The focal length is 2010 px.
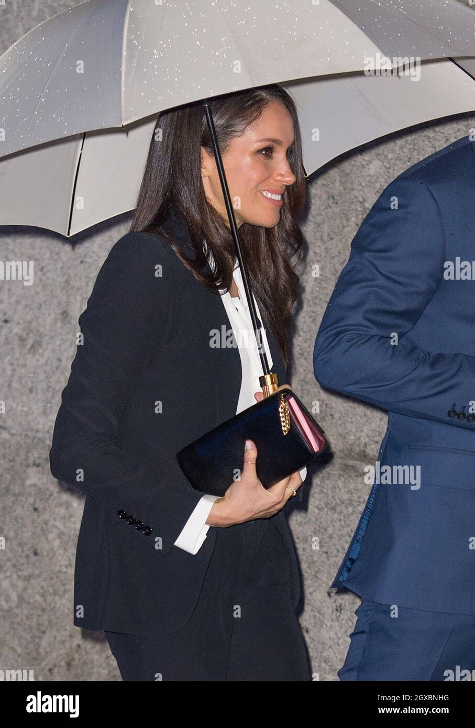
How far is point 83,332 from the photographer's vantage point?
14.9 feet

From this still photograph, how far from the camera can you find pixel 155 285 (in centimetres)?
454

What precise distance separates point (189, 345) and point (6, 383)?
389 centimetres

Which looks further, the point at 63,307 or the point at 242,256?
the point at 63,307

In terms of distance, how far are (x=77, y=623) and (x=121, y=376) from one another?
2.05ft

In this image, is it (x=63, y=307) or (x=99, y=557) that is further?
(x=63, y=307)

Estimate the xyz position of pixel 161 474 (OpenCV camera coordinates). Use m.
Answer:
(-0.17, 0.25, 4.54)

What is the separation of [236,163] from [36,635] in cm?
393

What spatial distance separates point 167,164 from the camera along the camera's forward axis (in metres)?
5.02

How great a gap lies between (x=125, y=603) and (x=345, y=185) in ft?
14.4

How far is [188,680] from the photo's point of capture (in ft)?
15.2

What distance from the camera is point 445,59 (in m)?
6.30

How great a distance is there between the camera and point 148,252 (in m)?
4.57

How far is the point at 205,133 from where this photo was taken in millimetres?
5090

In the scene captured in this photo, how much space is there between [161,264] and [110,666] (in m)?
4.46

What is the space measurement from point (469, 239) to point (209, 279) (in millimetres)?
844

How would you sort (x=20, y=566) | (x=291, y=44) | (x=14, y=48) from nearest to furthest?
(x=291, y=44) < (x=14, y=48) < (x=20, y=566)

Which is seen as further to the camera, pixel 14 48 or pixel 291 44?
pixel 14 48

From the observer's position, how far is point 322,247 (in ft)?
28.6

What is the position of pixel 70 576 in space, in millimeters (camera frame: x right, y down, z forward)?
(-707, 902, 8547)

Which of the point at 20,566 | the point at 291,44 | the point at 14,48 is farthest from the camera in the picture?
the point at 20,566

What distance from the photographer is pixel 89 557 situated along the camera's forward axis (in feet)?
15.4

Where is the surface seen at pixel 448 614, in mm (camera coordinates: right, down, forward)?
(552, 656, 5277)
